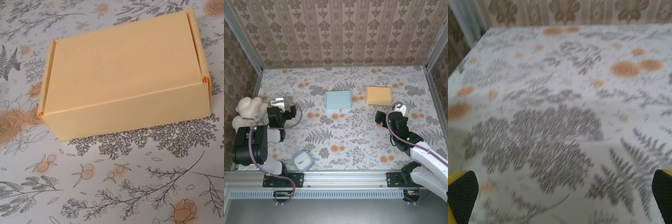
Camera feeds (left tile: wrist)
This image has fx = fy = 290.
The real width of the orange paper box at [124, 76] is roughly 15.1 cm.
